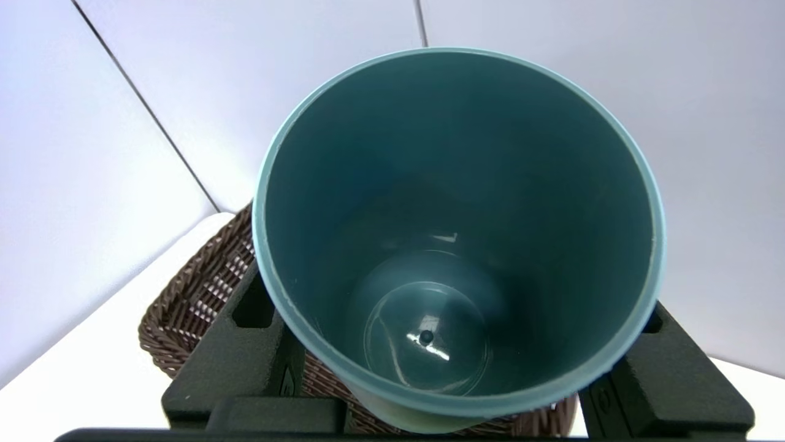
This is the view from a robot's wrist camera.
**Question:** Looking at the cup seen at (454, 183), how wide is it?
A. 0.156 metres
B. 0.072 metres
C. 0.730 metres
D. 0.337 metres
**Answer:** B

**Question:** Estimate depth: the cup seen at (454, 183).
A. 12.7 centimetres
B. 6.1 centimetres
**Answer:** A

